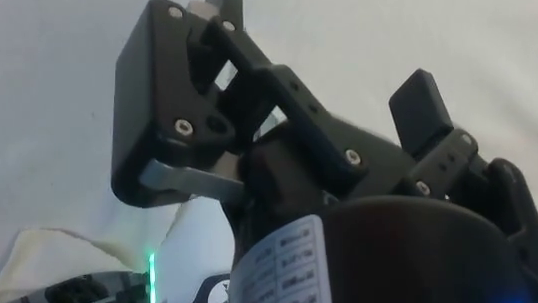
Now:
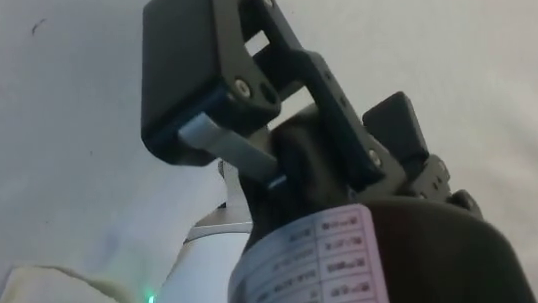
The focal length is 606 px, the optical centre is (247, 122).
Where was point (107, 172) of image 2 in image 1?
[107, 133]
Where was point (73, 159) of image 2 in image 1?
[75, 121]
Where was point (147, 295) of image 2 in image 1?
[147, 253]
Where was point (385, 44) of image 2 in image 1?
[366, 4]
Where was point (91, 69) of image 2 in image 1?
[90, 31]
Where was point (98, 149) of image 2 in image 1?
[98, 111]
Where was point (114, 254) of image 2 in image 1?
[116, 215]
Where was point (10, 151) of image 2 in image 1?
[15, 113]
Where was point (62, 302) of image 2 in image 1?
[67, 263]
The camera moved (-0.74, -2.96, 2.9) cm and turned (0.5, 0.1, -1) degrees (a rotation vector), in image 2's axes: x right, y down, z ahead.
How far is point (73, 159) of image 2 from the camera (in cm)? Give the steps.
Same point in image 1: (75, 121)
Lens distortion: small
Corrected for the turn = (75, 121) rotated by (-0.5, -0.1, 1) degrees = (74, 123)
Shift in y = 123 − 159 = -36 px
Pixels from centre = 123 − 122 = 1 px
Depth = (focal length × move down − pixels from centre × move ahead) / shift = (606 × (-2.96) − 1 × 2.9) / (-36) = (-1793.76 − 2.9) / (-36) = -1796.66 / (-36) = 49.9 cm
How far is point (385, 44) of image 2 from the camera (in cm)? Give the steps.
Same point in image 1: (366, 4)
Lens distortion: small
Corrected for the turn = (366, 4) rotated by (-0.5, -0.1, 1) degrees = (367, 12)
Shift in y = 12 − 44 = -32 px
Pixels from centre = 12 − 122 = -110 px
Depth = (focal length × move down − pixels from centre × move ahead) / shift = (606 × (-2.96) − (-110) × 2.9) / (-32) = (-1793.76 − (-319)) / (-32) = -1474.76 / (-32) = 46.1 cm
